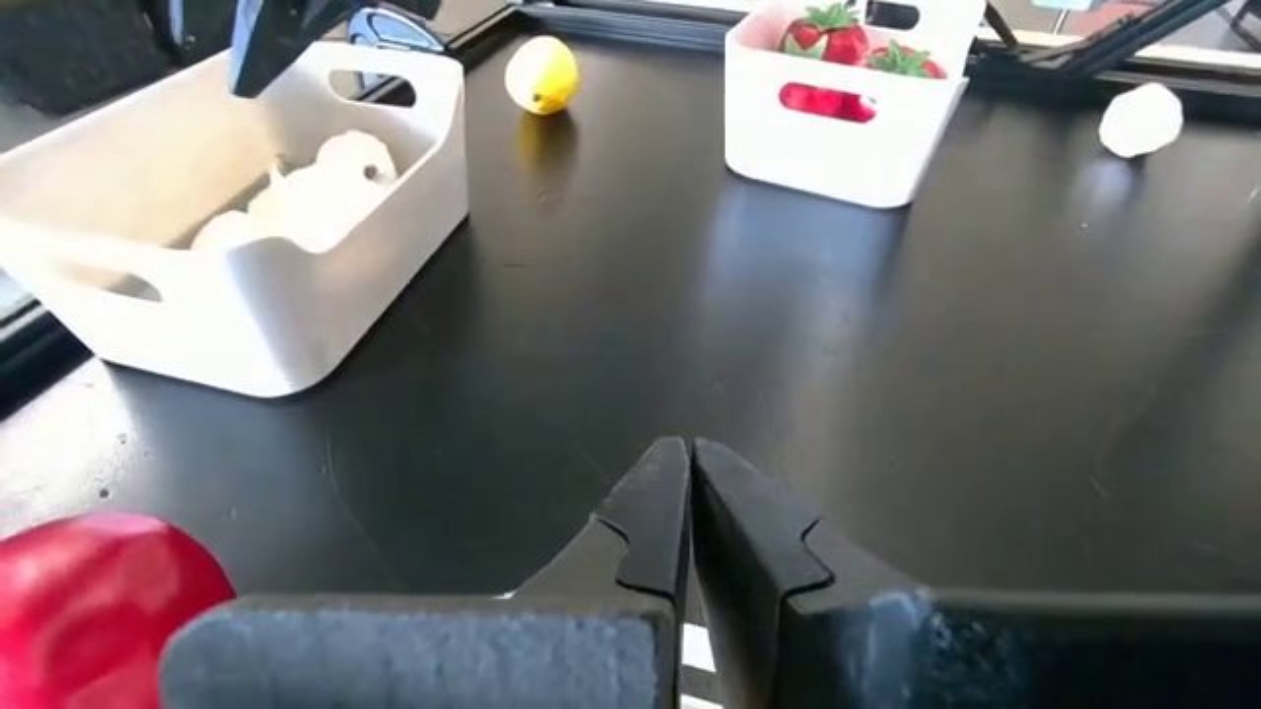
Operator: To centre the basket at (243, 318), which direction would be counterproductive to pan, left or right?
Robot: Right.
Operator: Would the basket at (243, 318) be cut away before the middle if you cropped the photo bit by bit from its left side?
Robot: Yes.
